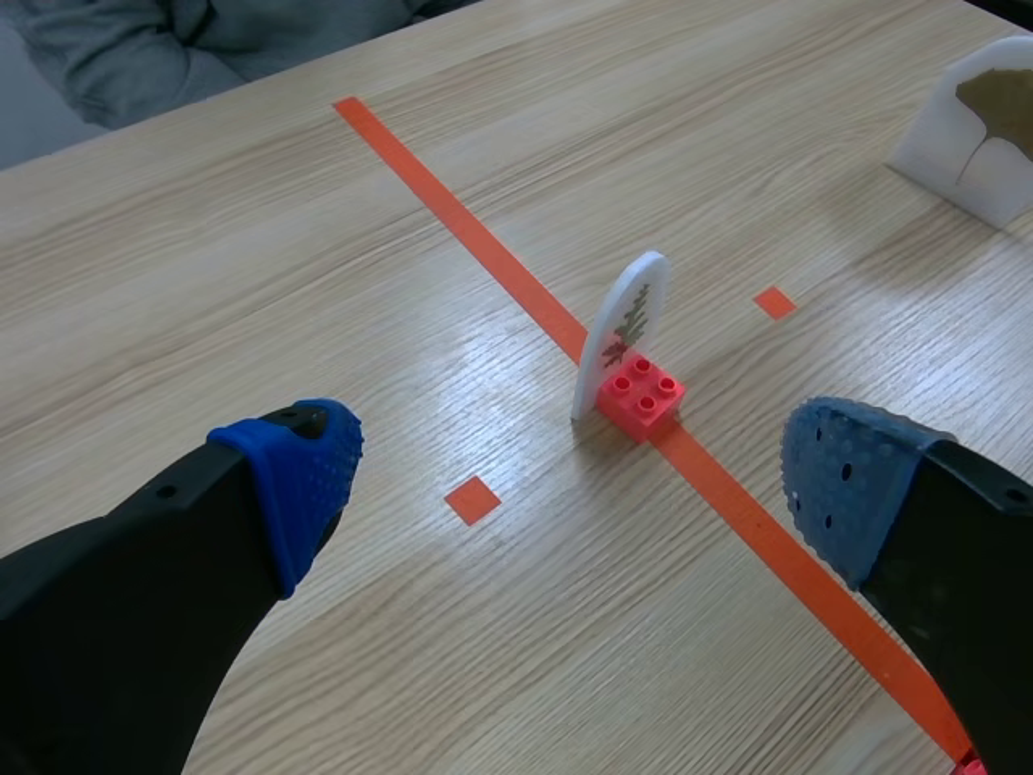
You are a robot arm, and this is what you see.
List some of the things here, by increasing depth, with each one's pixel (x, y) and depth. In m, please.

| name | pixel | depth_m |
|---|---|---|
| white oval plastic piece | [627, 322] | 0.287 |
| red toy brick | [639, 397] | 0.311 |
| white oval plastic piece | [951, 150] | 0.412 |

